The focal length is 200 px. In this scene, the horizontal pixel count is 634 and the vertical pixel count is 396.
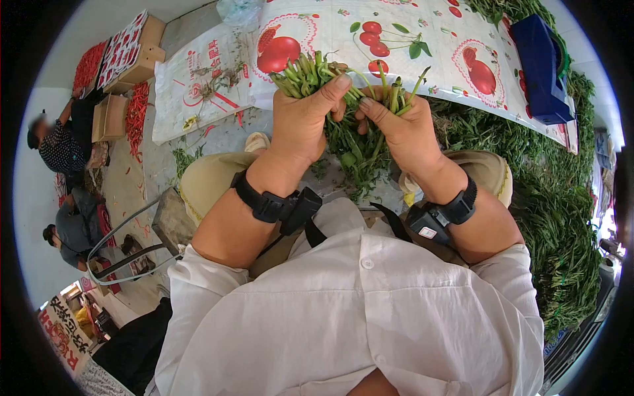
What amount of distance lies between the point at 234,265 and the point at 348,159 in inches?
8.29

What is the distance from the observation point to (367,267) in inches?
7.20

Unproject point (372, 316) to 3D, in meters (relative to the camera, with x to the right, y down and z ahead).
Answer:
(0.045, 0.105, 0.151)

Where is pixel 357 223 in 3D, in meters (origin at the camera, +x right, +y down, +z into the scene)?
(0.063, 0.044, 0.340)

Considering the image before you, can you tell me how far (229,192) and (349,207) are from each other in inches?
9.17

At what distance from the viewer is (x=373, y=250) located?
202 mm

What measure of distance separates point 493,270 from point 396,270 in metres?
0.153

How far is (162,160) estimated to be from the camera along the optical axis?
77.9cm

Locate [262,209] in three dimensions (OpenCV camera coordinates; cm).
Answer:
(-6.7, 1.3, 22.4)

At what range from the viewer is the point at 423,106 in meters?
0.177

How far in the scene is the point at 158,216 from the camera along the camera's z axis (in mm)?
800

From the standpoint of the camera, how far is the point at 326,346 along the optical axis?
0.418 ft

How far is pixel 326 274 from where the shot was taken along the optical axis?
7.18 inches

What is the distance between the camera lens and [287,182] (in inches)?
8.72

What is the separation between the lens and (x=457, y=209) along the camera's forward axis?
0.200 metres

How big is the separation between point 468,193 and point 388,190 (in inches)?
21.69

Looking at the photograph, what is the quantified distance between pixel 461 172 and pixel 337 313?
20.3 cm
